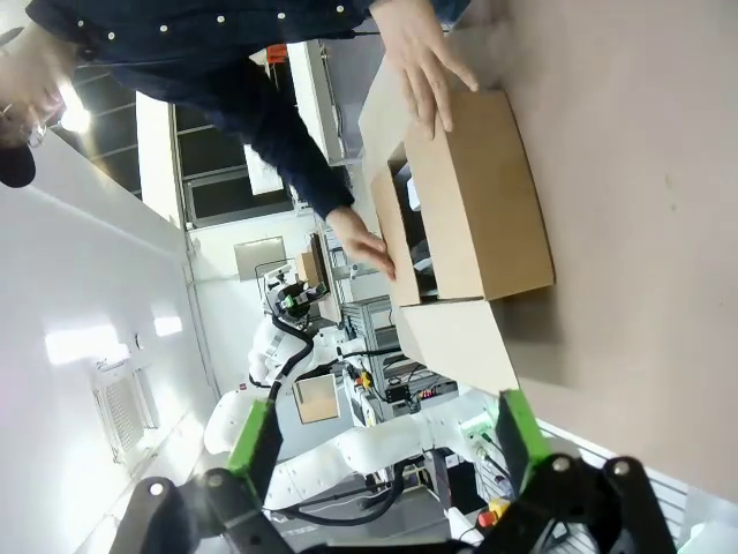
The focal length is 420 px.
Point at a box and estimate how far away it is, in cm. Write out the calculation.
Position in the image: (488, 245)
Edges: (439, 120), (476, 298)
Size in the image = sqrt((476 - 439)^2 + (298 - 120)^2) = 182 px
True size ≈ 20.5 cm
Depth = focal length * true size / size in the image = 420 * 20.5 / 182 = 47.3 cm
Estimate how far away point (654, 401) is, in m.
0.333
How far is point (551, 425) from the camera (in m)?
0.524
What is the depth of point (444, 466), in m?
2.172
